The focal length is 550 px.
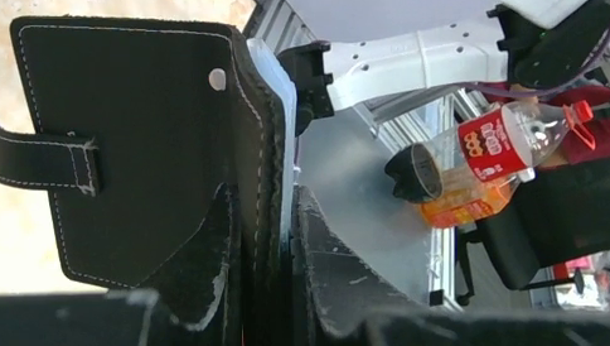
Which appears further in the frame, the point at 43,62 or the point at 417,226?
the point at 417,226

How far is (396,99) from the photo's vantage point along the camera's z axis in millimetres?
1012

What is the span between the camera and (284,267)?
0.109 m

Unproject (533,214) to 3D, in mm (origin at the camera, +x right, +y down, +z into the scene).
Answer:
(1161, 203, 2874)

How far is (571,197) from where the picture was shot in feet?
9.253

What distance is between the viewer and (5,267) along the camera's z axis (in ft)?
1.385

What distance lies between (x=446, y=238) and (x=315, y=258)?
3.467ft

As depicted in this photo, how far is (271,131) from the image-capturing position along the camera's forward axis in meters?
0.110

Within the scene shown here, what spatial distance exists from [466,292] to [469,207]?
217.0 cm

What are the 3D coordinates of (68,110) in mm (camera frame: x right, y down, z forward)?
(-78, -21, 175)

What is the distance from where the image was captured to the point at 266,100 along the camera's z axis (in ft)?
0.369

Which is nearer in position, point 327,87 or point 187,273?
point 187,273

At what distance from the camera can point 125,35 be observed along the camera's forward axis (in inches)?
6.16

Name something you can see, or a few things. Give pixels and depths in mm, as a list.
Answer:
- card holder (141,142): 170 mm

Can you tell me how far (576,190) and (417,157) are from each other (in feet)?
7.210

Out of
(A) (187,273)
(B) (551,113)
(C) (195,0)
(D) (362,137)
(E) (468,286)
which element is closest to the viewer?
(A) (187,273)

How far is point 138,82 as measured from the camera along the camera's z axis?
0.162 m

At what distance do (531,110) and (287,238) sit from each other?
0.848 m
